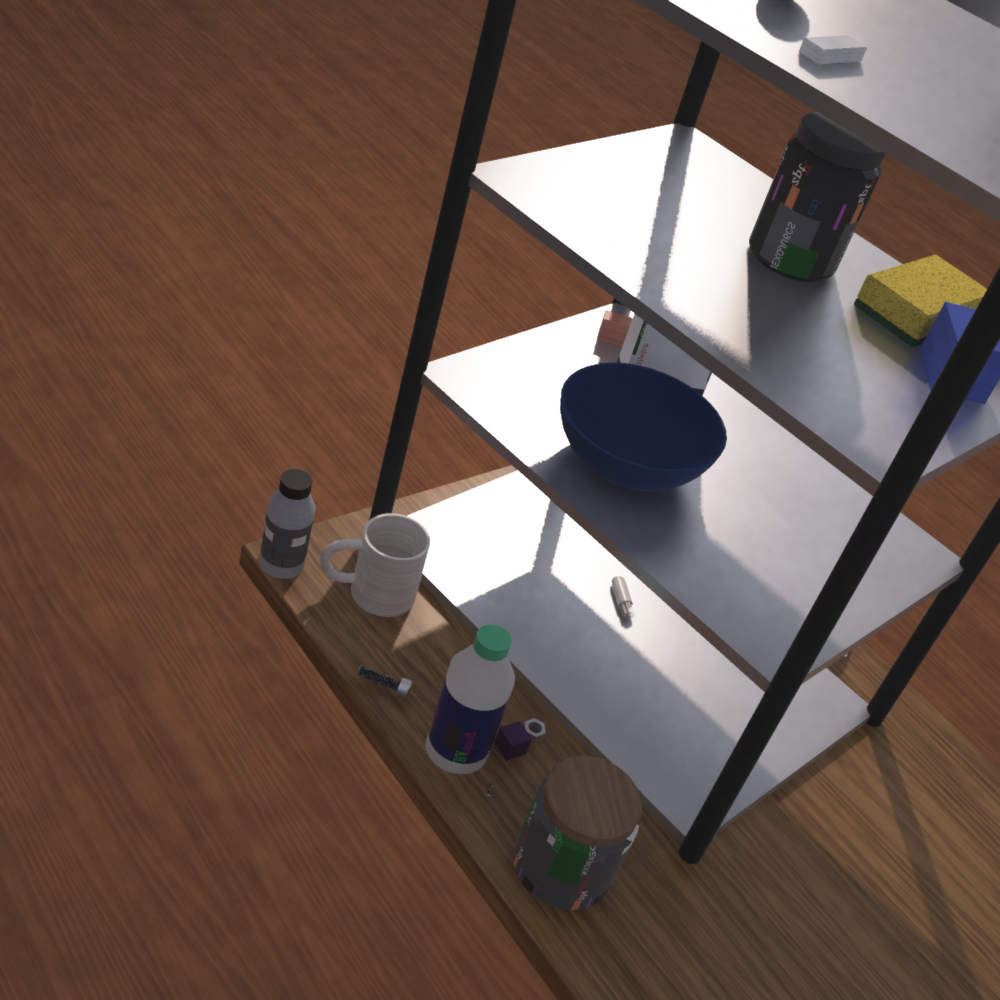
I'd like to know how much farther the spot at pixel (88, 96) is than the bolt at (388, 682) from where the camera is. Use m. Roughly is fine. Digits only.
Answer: 2.3
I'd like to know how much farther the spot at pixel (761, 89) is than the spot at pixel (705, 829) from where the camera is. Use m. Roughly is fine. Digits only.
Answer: 3.6
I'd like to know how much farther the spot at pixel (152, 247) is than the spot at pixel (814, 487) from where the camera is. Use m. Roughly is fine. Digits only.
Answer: 1.8
